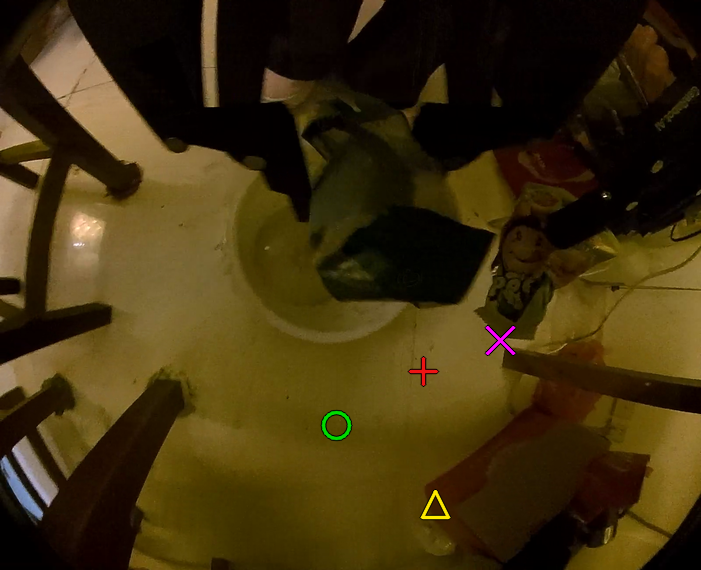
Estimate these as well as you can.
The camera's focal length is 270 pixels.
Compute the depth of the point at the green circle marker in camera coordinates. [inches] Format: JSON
{"answer_in": 15.6}
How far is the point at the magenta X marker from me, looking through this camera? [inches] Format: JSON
{"answer_in": 20.0}
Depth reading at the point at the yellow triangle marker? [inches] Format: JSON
{"answer_in": 15.2}
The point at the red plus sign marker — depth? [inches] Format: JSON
{"answer_in": 17.6}
